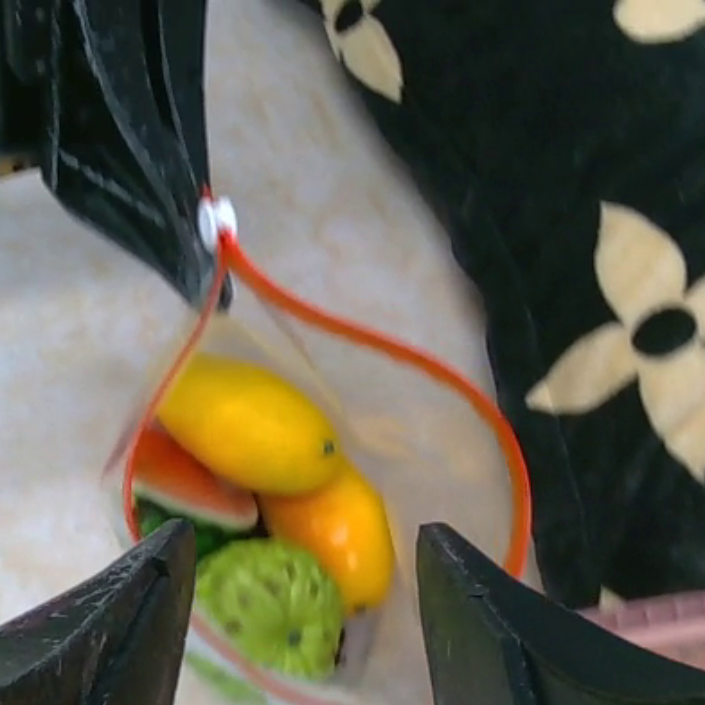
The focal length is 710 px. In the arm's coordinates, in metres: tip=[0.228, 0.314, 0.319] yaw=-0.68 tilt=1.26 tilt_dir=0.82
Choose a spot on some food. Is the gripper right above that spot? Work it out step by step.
Food: pixel (272, 597)
Spot straight below the gripper: (228, 631)
Gap right in the image ~ 0.019 m
Gap up in the image ~ 0.016 m
Image right, in the arm's axes = (cos(yaw), sin(yaw)) = (cos(-0.68), sin(-0.68)) = (0.778, -0.629)
Image up, in the arm's axes = (-sin(yaw), cos(yaw)) = (0.629, 0.778)
Move = gap right * image right + gap up * image up = 0.019 * (0.778, -0.629) + 0.016 * (0.629, 0.778) = (0.025, 0.000) m
New position = tip + move = (0.228, 0.314) + (0.025, 0.000) = (0.253, 0.314) m
Length of the move = sqrt(0.025**2 + 0.000**2) = 0.025 m
Lined up (within 0.02 m)? 0.025 >= 0.02, so no
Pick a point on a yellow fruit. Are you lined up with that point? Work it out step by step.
Yellow fruit: pixel (227, 409)
Spot straight below the gripper: (228, 631)
Gap right in the image ~ -0.007 m
Gap up in the image ~ 0.100 m
Image right, in the arm's axes = (cos(yaw), sin(yaw)) = (cos(-0.68), sin(-0.68)) = (0.778, -0.629)
Image up, in the arm's axes = (-sin(yaw), cos(yaw)) = (0.629, 0.778)
Move = gap right * image right + gap up * image up = -0.007 * (0.778, -0.629) + 0.100 * (0.629, 0.778) = (0.057, 0.082) m
New position = tip + move = (0.228, 0.314) + (0.057, 0.082) = (0.285, 0.396) m
Length of the move = sqrt(0.057**2 + 0.082**2) = 0.100 m
Lined up (within 0.02 m)? 0.100 >= 0.02, so no
